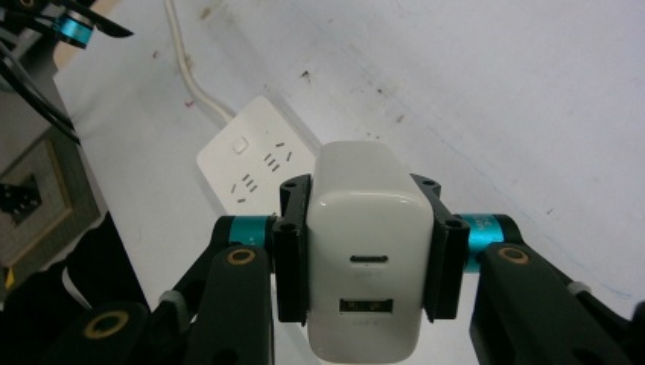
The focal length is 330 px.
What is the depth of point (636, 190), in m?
0.20
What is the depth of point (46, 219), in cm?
160.8
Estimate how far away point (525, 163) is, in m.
0.23
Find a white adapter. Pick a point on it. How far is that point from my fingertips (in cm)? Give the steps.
Where the fingertips would meet: pixel (348, 201), depth ≈ 11.2 cm
White adapter: pixel (370, 209), depth ≈ 7.6 cm
Forward = object depth - fingertip depth = 7.6 - 11.2 = -3.6 cm
Right of the fingertips ≈ 0.2 cm
Down from the fingertips ≈ 0.0 cm
Straight-line distance = √(forward² + right² + down²) = √((-3.6)² + 0.2² + 0.0²) = 3.6 cm
